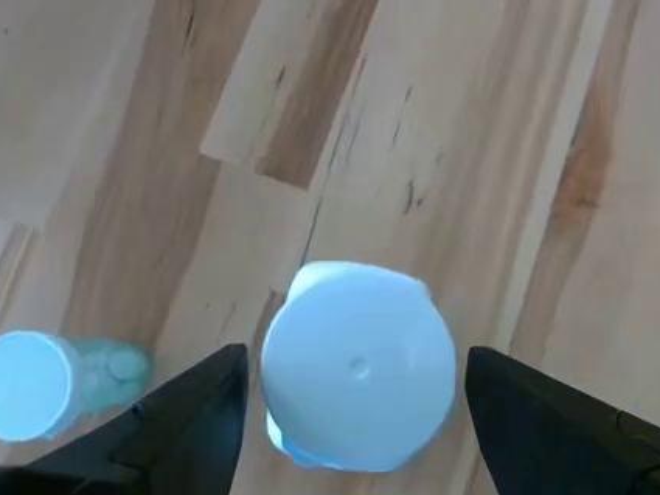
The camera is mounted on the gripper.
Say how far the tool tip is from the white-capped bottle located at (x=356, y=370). 1.7 centimetres.
